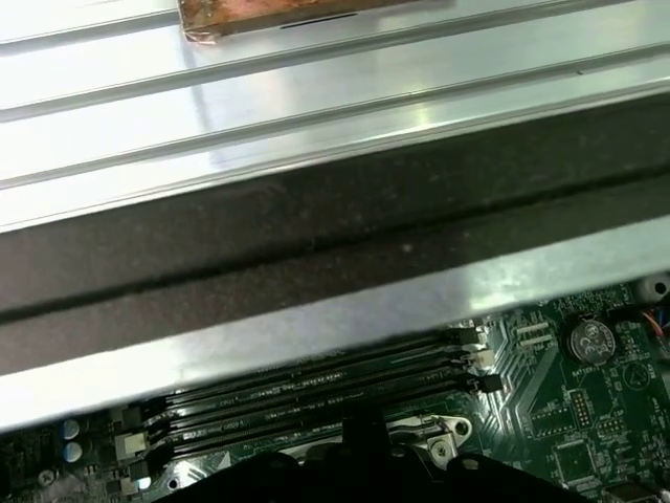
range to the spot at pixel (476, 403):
18.2 centimetres
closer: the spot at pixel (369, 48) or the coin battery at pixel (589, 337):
the coin battery at pixel (589, 337)
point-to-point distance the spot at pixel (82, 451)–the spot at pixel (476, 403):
16.8 centimetres
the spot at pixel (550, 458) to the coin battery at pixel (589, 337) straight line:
5.6 centimetres
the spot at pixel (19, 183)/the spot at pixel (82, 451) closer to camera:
the spot at pixel (82, 451)
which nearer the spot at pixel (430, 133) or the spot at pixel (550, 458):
the spot at pixel (550, 458)
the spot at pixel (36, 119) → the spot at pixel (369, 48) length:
18.4 centimetres
